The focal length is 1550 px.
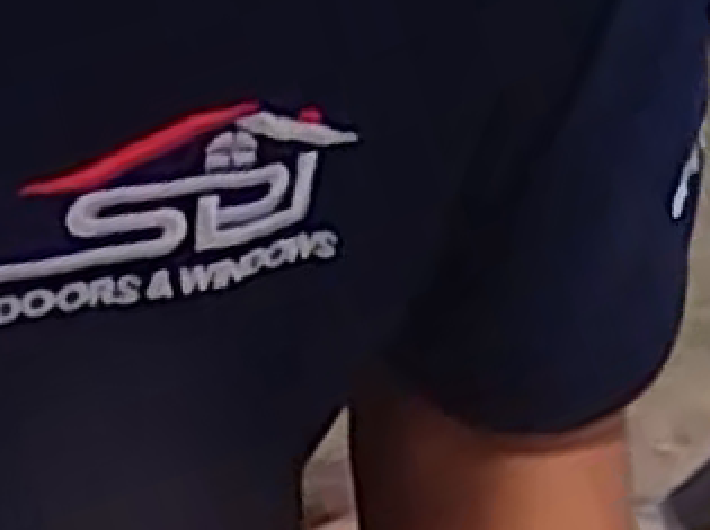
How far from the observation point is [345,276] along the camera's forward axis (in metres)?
0.30

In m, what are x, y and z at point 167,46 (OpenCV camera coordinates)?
(-0.030, -0.035, 0.249)

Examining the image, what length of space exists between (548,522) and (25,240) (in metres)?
0.21

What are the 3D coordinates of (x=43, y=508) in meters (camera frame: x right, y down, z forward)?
(-0.059, 0.046, 0.304)

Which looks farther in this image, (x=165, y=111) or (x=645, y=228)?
(x=645, y=228)

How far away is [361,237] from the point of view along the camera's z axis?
0.970 ft

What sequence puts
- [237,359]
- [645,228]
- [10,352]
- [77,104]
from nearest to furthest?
[77,104] → [10,352] → [237,359] → [645,228]

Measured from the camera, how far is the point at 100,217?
261 millimetres

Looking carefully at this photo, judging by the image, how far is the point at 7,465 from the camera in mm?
289

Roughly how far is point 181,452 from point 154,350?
3.9cm

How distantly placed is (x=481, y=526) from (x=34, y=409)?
0.592ft

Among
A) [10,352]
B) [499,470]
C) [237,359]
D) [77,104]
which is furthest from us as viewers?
[499,470]

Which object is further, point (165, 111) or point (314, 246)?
point (314, 246)

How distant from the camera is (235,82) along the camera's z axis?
0.846ft

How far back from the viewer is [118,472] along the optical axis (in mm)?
311

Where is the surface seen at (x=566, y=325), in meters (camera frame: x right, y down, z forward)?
(0.052, 0.015, 0.377)

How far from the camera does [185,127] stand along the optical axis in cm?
25.6

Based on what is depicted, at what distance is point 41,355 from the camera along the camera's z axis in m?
0.28

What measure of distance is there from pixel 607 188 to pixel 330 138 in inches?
3.65

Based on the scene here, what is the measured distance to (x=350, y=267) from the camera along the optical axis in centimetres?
30.2

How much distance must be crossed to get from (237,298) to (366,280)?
1.19 inches

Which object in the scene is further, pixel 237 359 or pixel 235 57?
pixel 237 359

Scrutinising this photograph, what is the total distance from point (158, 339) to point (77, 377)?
0.02 meters
